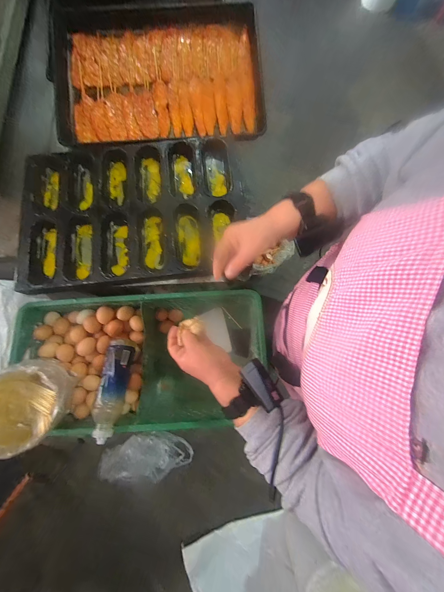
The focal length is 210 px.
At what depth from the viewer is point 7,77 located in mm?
819

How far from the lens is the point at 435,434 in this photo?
5.78 inches

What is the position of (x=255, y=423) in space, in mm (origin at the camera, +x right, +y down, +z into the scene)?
(48, 182, 306)

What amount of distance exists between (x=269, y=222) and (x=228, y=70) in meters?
0.685

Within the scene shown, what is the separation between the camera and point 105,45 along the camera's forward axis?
662mm

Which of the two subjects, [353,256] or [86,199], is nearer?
[353,256]

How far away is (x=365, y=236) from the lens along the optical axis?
9.43 inches

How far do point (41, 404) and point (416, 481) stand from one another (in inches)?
24.97

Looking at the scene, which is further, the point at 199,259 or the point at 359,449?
the point at 199,259

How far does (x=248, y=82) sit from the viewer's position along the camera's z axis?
66.8cm

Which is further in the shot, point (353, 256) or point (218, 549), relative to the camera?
point (218, 549)

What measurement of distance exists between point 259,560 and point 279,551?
0.340 feet

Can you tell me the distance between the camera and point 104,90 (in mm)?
659

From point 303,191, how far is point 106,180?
1.906 ft

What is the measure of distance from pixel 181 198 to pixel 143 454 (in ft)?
3.700

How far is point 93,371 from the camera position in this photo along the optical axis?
1.968ft

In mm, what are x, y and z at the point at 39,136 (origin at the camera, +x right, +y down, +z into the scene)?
(-805, -701, 946)

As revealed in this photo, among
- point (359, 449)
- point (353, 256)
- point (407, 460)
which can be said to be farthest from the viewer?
point (353, 256)

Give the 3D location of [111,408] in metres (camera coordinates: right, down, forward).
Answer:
(-0.250, 0.256, 0.488)

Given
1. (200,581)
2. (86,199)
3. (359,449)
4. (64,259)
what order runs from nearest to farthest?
(359,449)
(64,259)
(86,199)
(200,581)

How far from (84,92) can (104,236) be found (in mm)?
474

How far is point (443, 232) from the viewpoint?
169 millimetres

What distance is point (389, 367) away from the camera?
0.174 meters
